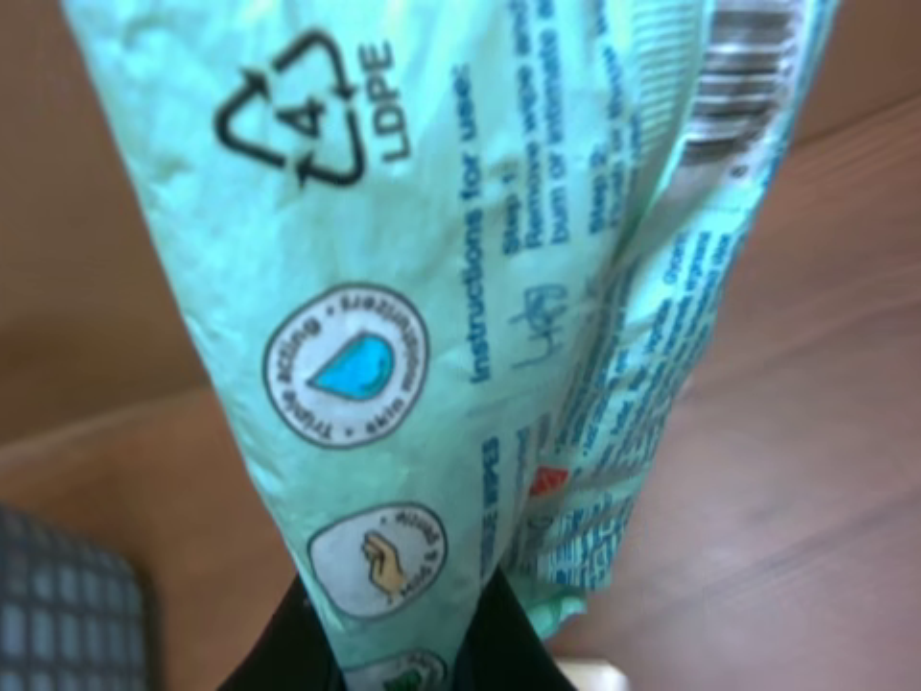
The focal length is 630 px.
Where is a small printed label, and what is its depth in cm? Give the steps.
Pixel: (380, 549)
Endpoints: (323, 588), (441, 528)
Size in the image = √((441 - 323)² + (588 - 528)²) = 132 px
True size ≈ 1.3 cm
Distance = focal length · true size / size in the image = 630 · 1.3 / 132 = 6.2 cm
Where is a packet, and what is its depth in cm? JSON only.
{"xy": [453, 181], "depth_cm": 5.0}
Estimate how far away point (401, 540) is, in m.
0.06
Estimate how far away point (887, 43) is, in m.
0.43
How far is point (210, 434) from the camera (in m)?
0.59
